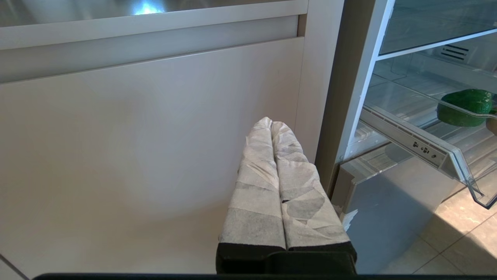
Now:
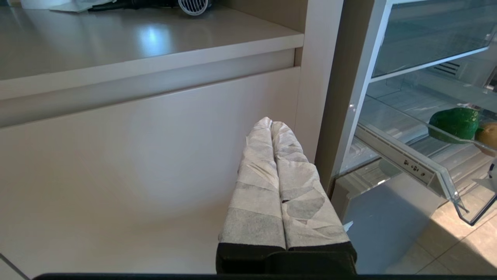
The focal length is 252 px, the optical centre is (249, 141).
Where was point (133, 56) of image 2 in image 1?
[123, 13]
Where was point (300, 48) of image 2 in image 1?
[304, 15]
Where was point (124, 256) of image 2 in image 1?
[116, 240]
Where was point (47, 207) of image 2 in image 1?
[30, 182]
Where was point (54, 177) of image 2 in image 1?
[36, 147]
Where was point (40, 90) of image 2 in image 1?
[16, 44]
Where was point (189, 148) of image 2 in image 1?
[185, 123]
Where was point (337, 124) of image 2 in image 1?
[342, 104]
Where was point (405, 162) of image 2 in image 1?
[414, 144]
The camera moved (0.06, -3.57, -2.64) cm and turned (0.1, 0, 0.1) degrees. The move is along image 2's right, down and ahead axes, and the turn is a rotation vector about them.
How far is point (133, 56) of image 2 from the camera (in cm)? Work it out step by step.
In image 1: (123, 13)
Lens distortion: small
With the camera's turn undone = (123, 13) rotated by (-0.1, 0, -0.1) degrees = (123, 14)
Shift in y = 14 − 56 = -42 px
Pixels from centre = 14 − 141 = -127 px
Depth = (focal length × move down − pixels from centre × move ahead) ÷ shift = (252 × (-3.57) − (-127) × (-2.64)) ÷ (-42) = (-899.64 − 335.28) ÷ (-42) = -1234.92 ÷ (-42) = 29.4 cm
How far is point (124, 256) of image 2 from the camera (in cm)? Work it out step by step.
In image 1: (116, 240)
Lens distortion: small
With the camera's turn undone = (116, 240) rotated by (-0.1, 0, -0.1) degrees = (116, 241)
Shift in y = 241 − 256 = -15 px
Pixels from centre = 241 − 141 = 100 px
Depth = (focal length × move down − pixels from centre × move ahead) ÷ shift = (252 × (-3.57) − 100 × (-2.64)) ÷ (-15) = (-899.64 − (-264)) ÷ (-15) = -635.64 ÷ (-15) = 42.4 cm
